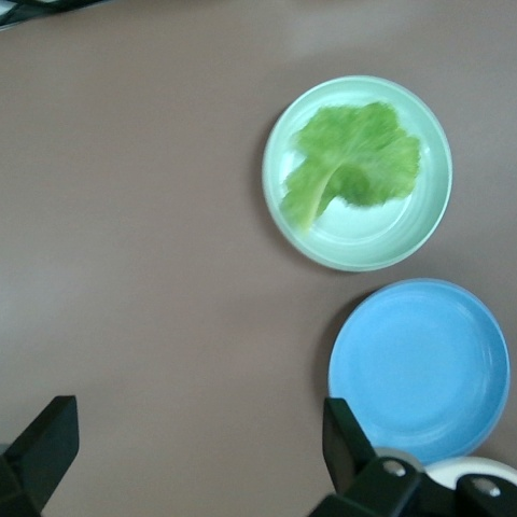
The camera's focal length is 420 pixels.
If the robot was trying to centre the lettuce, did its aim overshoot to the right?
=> no
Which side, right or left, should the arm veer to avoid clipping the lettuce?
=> left
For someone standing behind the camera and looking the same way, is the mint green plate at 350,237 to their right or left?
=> right
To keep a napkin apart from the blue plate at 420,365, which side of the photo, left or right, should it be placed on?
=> left
